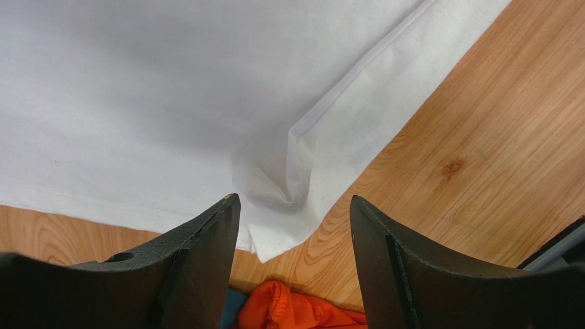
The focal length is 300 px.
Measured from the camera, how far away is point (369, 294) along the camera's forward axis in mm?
111

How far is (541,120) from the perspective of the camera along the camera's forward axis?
16.9 centimetres

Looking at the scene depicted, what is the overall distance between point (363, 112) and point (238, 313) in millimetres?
207

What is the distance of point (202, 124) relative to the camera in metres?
0.172

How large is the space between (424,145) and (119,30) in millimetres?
176

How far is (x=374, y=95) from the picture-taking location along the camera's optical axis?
15.9cm

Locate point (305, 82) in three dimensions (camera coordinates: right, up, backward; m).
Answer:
(0.004, 0.045, -0.157)

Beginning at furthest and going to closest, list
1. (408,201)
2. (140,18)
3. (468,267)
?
(408,201), (140,18), (468,267)

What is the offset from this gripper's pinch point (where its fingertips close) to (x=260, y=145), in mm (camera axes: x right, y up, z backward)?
(-21, 33, -30)

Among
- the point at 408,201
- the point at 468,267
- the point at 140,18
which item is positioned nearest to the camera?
the point at 468,267

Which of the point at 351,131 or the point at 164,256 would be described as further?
the point at 351,131

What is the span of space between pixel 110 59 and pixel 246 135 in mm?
79

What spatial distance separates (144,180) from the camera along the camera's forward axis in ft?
0.646

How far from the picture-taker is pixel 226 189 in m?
0.201

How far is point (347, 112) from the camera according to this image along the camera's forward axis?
165mm

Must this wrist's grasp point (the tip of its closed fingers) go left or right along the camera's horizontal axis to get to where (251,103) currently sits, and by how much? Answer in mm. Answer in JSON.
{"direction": "left", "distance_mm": 24}

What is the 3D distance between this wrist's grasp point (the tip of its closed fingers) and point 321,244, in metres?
0.096

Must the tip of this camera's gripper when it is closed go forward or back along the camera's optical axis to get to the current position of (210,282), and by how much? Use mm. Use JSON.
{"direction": "back", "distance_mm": 49}

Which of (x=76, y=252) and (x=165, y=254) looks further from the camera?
(x=76, y=252)

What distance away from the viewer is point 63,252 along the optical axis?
242mm

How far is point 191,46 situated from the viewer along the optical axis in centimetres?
14.6

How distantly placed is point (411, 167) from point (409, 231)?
0.098 m

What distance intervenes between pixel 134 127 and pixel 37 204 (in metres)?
0.110

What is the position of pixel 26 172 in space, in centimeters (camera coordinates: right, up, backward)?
(-17.8, -0.3, -19.3)

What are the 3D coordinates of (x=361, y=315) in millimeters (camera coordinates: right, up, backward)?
(64, -146, -291)

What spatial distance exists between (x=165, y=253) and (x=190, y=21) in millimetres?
112
